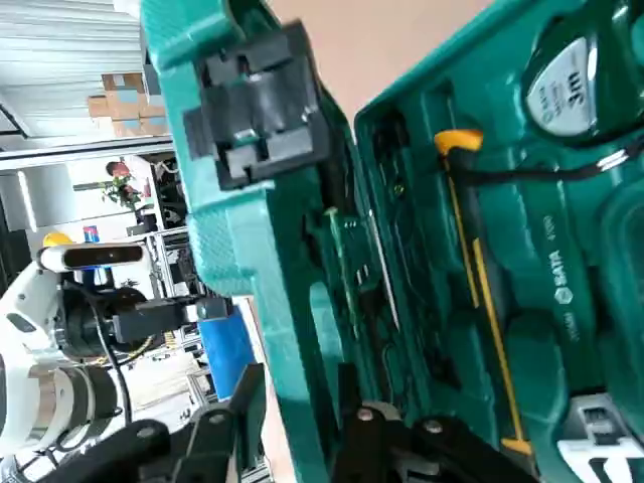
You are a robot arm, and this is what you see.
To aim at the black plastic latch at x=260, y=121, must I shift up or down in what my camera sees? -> Nudge it up.
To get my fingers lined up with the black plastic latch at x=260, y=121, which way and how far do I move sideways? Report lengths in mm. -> Close to 11 millimetres left.
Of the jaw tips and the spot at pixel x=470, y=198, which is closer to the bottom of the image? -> The jaw tips are closer to the bottom edge than the spot at pixel x=470, y=198.
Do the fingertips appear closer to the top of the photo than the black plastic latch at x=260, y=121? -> No.
